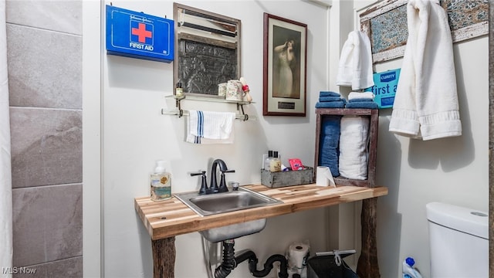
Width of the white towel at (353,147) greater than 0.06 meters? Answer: Yes
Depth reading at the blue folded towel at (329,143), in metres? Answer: ~1.53 meters
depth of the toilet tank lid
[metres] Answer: ~1.17 meters
